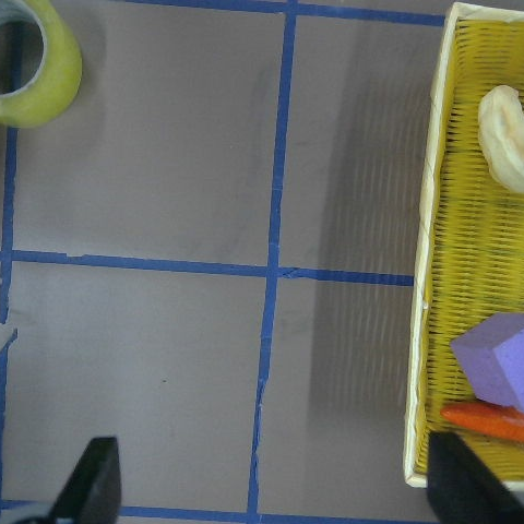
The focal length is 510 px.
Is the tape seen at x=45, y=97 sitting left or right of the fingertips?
left
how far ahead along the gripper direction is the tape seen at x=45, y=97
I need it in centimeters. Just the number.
28.4
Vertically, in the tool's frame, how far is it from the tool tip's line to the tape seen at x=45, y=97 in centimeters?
16.9 up
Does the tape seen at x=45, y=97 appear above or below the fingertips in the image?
above
